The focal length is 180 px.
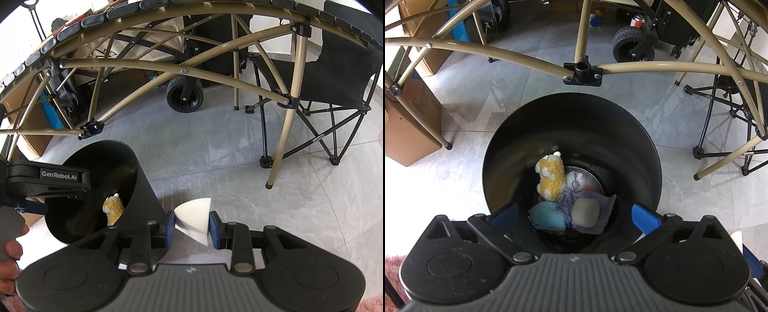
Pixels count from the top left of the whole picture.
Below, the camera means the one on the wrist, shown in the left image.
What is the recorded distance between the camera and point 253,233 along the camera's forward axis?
9.0 cm

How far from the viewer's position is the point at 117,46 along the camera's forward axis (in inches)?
21.83

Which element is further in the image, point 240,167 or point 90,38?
point 240,167

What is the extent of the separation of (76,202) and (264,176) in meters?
0.55

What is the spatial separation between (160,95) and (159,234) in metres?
0.98

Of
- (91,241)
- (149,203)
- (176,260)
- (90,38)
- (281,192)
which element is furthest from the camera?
(281,192)

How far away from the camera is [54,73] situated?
53.6 cm

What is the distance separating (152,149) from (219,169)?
10.84 inches

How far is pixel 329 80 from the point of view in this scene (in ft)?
1.33

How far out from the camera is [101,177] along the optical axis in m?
0.41

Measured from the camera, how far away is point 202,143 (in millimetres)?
667

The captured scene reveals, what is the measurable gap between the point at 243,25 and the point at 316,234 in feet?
2.09

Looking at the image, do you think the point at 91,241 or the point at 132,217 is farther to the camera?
the point at 132,217

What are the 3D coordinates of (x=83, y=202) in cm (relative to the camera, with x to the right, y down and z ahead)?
(-27.1, 7.3, 37.9)

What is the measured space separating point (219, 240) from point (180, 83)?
716 millimetres

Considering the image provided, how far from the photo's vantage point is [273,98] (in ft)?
0.90

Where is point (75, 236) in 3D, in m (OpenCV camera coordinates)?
(-0.244, 0.132, 0.295)

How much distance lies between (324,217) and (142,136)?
75.8cm

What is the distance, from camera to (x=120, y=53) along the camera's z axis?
56.9cm

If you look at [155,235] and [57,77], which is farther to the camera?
[57,77]

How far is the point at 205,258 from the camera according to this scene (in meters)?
0.43

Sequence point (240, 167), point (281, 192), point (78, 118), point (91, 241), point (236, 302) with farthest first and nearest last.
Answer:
point (78, 118) → point (240, 167) → point (281, 192) → point (91, 241) → point (236, 302)

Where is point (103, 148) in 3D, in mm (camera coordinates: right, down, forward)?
(-186, -51, 341)
